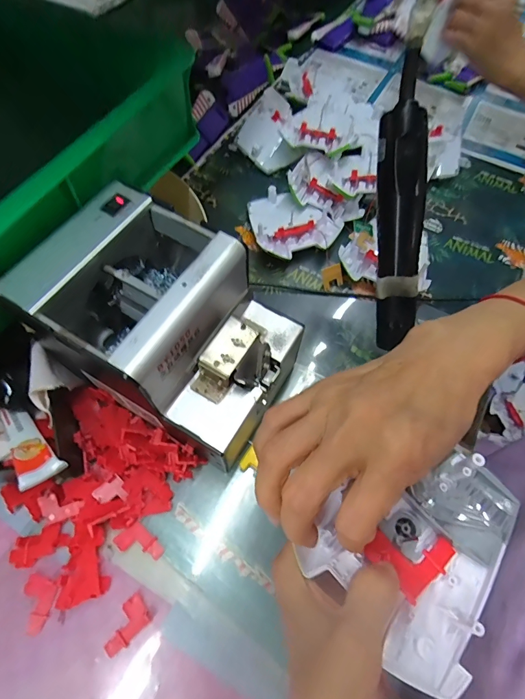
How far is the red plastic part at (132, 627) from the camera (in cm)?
27.6
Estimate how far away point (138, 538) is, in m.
0.296
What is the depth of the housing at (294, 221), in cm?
44.9
